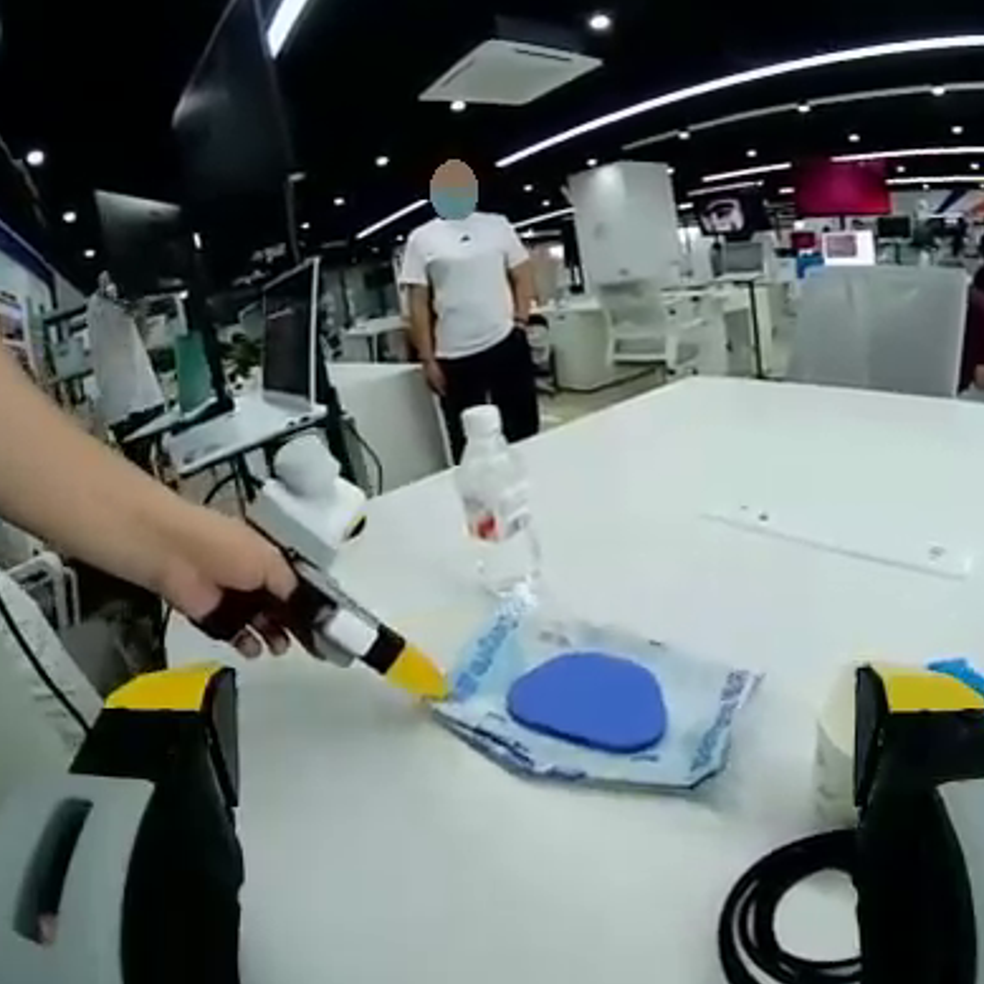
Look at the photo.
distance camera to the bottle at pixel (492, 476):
45.5 cm.
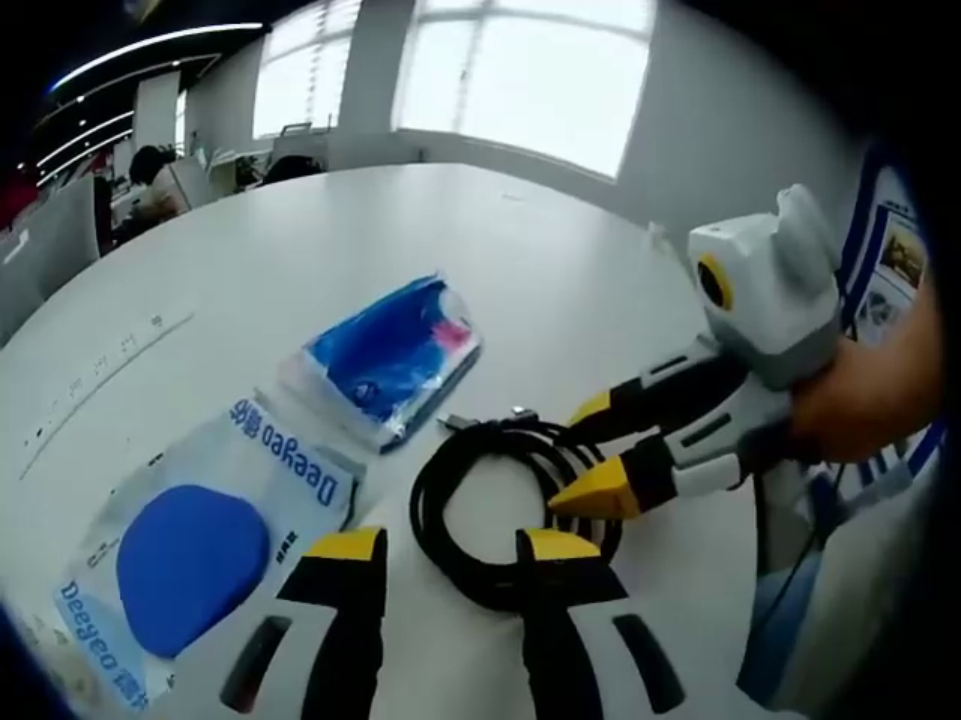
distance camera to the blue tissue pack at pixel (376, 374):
19.2 cm.
